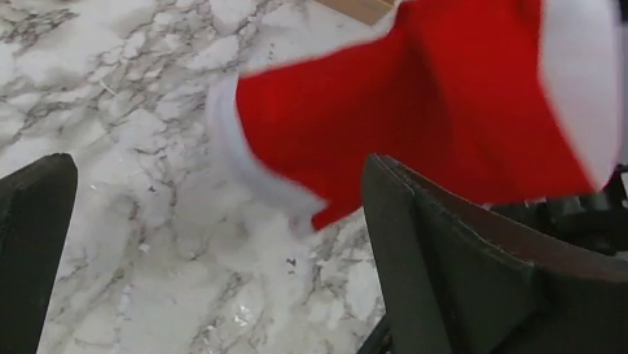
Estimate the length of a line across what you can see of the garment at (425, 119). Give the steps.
Real size ≈ 17.9 cm
Opposite edges: (239, 177), (619, 59)
Size in pixels = √((619 - 239)² + (177 - 59)²) = 398 px
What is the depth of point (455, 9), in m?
0.218
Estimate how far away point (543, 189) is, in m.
0.187
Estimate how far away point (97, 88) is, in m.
0.422
